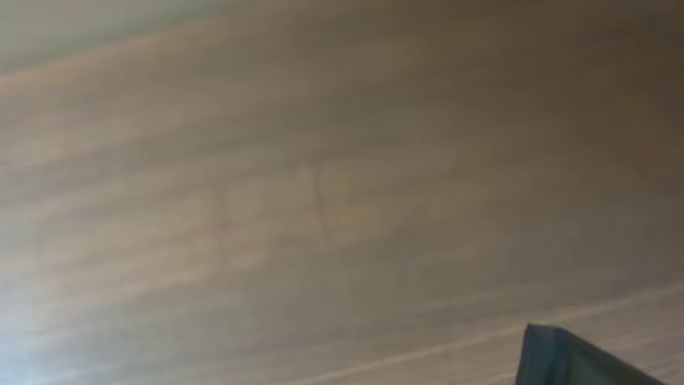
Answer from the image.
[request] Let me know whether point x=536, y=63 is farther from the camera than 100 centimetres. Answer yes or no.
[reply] No.
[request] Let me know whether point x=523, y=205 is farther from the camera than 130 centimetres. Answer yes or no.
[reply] No.
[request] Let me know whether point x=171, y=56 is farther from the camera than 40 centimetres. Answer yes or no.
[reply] Yes.
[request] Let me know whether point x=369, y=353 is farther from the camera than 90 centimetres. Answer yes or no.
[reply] No.
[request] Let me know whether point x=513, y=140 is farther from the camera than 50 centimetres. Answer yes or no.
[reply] Yes.
